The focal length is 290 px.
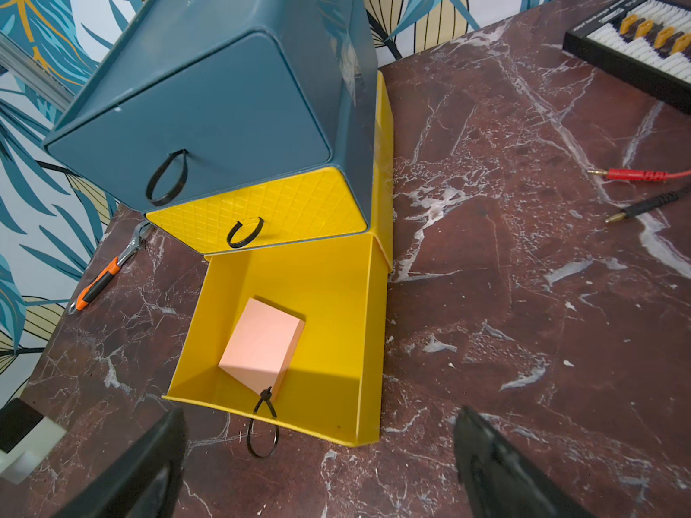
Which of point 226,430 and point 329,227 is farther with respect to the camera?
point 226,430

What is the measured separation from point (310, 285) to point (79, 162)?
217 mm

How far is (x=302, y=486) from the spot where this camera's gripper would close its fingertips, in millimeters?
195

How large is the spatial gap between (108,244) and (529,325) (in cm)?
69.4

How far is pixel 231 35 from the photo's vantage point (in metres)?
0.116

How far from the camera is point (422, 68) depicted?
41.9 cm

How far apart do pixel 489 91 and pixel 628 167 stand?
158 mm

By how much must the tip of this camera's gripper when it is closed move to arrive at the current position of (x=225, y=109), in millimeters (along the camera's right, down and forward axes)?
(-53, -121, 48)

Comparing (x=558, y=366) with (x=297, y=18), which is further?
(x=558, y=366)

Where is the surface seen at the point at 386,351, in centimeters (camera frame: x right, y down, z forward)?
(3.5, 7.7, 26.6)

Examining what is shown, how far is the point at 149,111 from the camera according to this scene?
0.478 feet

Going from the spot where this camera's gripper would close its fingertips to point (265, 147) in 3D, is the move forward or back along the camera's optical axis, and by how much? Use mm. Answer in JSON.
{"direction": "forward", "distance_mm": 70}

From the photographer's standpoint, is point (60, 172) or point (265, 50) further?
point (60, 172)

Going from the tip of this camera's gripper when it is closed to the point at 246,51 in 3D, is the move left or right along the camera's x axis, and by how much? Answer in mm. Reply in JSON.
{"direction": "left", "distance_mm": 33}

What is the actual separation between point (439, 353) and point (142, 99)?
0.261 m

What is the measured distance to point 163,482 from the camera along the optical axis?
0.078 metres

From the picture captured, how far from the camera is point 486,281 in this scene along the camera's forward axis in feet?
0.868

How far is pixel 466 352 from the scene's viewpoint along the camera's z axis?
0.805 feet

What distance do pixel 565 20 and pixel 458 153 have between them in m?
0.200

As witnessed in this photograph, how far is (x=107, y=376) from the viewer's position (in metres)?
0.380

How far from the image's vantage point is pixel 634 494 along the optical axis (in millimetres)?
185

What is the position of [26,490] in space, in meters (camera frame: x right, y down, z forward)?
(-0.417, 0.282, 0.344)

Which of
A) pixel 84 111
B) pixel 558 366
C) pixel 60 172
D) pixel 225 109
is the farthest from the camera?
pixel 60 172

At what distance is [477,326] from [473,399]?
0.053 metres

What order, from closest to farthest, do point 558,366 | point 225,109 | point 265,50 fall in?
1. point 265,50
2. point 225,109
3. point 558,366

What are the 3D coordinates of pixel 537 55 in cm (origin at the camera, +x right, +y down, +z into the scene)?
(21.8, -21.8, 35.3)

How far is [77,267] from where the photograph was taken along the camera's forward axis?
1.919ft
